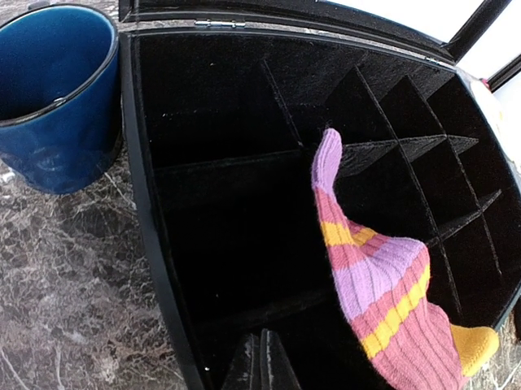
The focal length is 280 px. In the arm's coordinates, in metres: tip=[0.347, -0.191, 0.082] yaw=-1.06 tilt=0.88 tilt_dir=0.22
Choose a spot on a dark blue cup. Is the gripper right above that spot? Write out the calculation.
Dark blue cup: at (60, 126)
Spot straight below the gripper: (260, 343)
Error right in the picture ~ -0.088 m
Error up in the picture ~ 0.079 m
Picture right, in the arm's axes = (cos(yaw), sin(yaw)) = (cos(-1.06), sin(-1.06)) = (0.489, -0.872)
Picture up, in the arm's axes = (-sin(yaw), cos(yaw)) = (0.872, 0.489)
Move = error right * picture right + error up * picture up = -0.088 * (0.489, -0.872) + 0.079 * (0.872, 0.489) = (0.026, 0.115) m
Goal = tip + move = (0.347, -0.191) + (0.026, 0.115) = (0.373, -0.076) m
Distance to move = sqrt(0.026**2 + 0.115**2) = 0.118 m
Lined up (within 0.02 m)? 0.118 >= 0.02, so no
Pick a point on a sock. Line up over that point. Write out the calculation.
Sock: at (409, 341)
Spot straight below the gripper: (260, 343)
Error right in the picture ~ 0.079 m
Error up in the picture ~ -0.010 m
Picture right, in the arm's axes = (cos(yaw), sin(yaw)) = (cos(-1.06), sin(-1.06)) = (0.489, -0.872)
Picture up, in the arm's axes = (-sin(yaw), cos(yaw)) = (0.872, 0.489)
Move = error right * picture right + error up * picture up = 0.079 * (0.489, -0.872) + (-0.010) * (0.872, 0.489) = (0.030, -0.074) m
Goal = tip + move = (0.347, -0.191) + (0.030, -0.074) = (0.377, -0.265) m
Distance to move = sqrt(0.030**2 + (-0.074)**2) = 0.080 m
Lined up before the move (within 0.02 m)? 0.080 >= 0.02, so no
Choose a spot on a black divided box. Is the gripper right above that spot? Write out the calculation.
Black divided box: at (230, 103)
Spot straight below the gripper: (260, 343)
Error right in the picture ~ -0.001 m
Error up in the picture ~ 0.158 m
Picture right, in the arm's axes = (cos(yaw), sin(yaw)) = (cos(-1.06), sin(-1.06)) = (0.489, -0.872)
Picture up, in the arm's axes = (-sin(yaw), cos(yaw)) = (0.872, 0.489)
Move = error right * picture right + error up * picture up = -0.001 * (0.489, -0.872) + 0.158 * (0.872, 0.489) = (0.137, 0.078) m
Goal = tip + move = (0.347, -0.191) + (0.137, 0.078) = (0.484, -0.113) m
Distance to move = sqrt(0.137**2 + 0.078**2) = 0.158 m
Lined up (within 0.02 m)? 0.158 >= 0.02, so no
